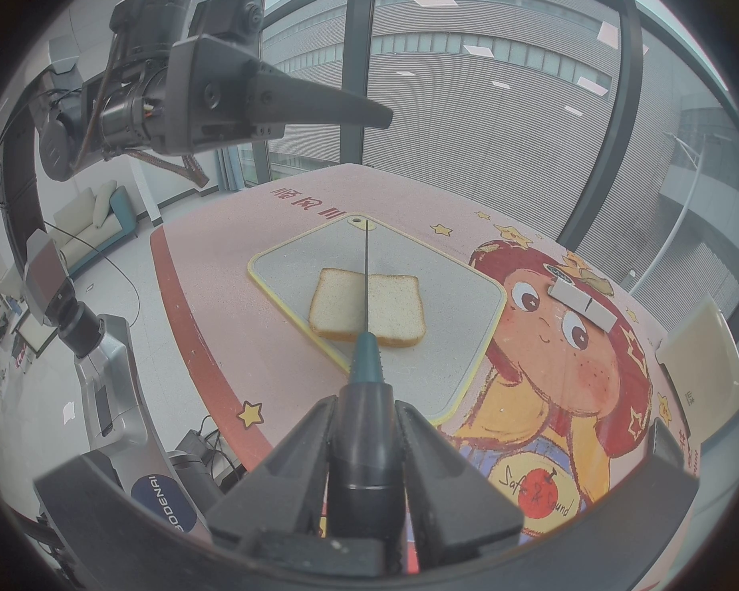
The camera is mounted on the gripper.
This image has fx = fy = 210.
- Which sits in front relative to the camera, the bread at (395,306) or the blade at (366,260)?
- The bread
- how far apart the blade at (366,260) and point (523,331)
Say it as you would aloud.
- Nineteen centimetres
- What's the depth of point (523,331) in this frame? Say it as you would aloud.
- Nineteen centimetres
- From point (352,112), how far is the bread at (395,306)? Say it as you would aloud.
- Fourteen centimetres
